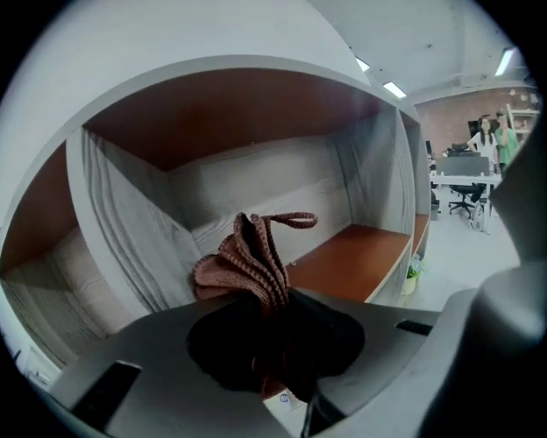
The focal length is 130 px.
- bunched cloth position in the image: 249,257
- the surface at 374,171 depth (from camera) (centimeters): 19.3
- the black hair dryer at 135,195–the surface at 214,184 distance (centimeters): not found
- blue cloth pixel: no blue cloth visible
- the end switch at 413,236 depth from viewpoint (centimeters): not found
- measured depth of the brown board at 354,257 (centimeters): 18.1
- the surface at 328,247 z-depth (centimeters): 23.2
